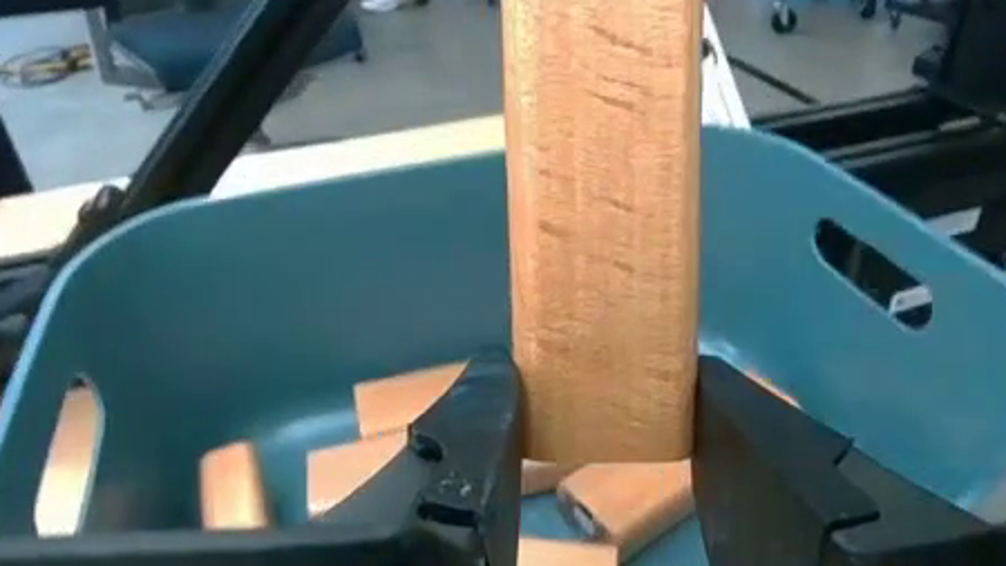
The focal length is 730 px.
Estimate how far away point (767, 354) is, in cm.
24.1
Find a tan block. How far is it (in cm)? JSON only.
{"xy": [600, 151], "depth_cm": 8.8}
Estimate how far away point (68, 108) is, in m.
2.604
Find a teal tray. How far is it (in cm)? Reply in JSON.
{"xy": [940, 343], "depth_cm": 17.5}
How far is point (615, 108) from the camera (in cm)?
8.7
